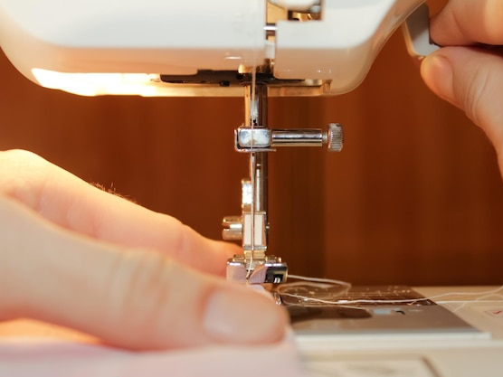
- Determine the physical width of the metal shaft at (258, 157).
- 0.5 cm
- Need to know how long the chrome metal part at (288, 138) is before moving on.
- 3.4 cm
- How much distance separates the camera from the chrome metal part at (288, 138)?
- 29.1 cm
